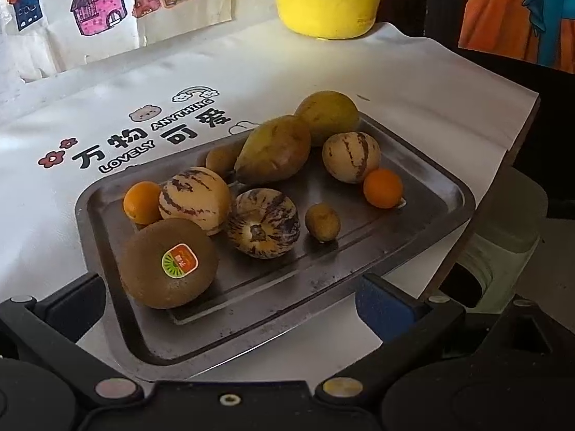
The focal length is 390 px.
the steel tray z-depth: 0.252 m
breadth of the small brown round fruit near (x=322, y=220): 0.029 m
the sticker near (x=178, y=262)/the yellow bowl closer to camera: The sticker
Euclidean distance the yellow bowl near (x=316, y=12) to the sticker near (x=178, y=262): 0.476 m
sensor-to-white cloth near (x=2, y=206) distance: 0.343 m
